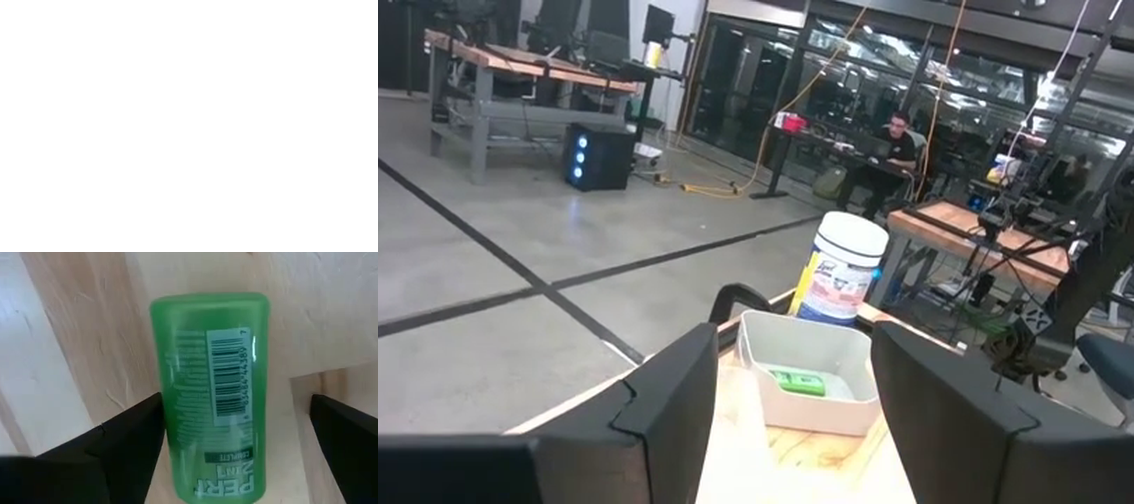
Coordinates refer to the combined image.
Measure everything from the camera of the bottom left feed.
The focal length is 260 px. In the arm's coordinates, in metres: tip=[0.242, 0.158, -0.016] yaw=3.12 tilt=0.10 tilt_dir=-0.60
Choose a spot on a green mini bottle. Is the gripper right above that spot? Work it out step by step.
Green mini bottle: pixel (212, 391)
Spot straight below the gripper: (241, 404)
Gap right in the image ≈ -0.009 m
Gap up in the image ≈ 0.016 m
Image right, in the arm's axes = (cos(yaw), sin(yaw)) = (cos(3.12), sin(3.12)) = (-1.000, 0.022)
Image up, in the arm's axes = (-sin(yaw), cos(yaw)) = (-0.022, -1.000)
Move = gap right * image right + gap up * image up = -0.009 * (-1.000, 0.022) + 0.016 * (-0.022, -1.000) = (0.009, -0.016) m
New position = tip + move = (0.242, 0.158) + (0.009, -0.016) = (0.251, 0.142) m
Distance to move = sqrt(0.009^2 + (-0.016)^2) = 0.018 m
Lined up (within 0.02 m)? 0.018 < 0.02, so yes
